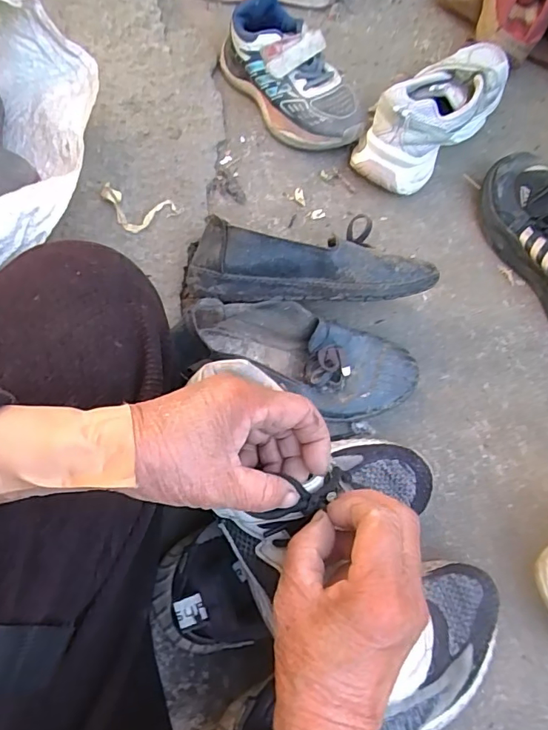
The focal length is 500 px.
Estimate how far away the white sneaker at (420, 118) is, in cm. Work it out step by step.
Edges: (365, 178), (497, 46)
Physical size parallel to the image plane ≈ 21.0 cm
Size in pixels = sqrt((497 - 365)^2 + (178 - 46)^2) = 187 px
Distance = focal length * physical size / size in pixels = 500 * 21.0 / 187 = 56.1 cm
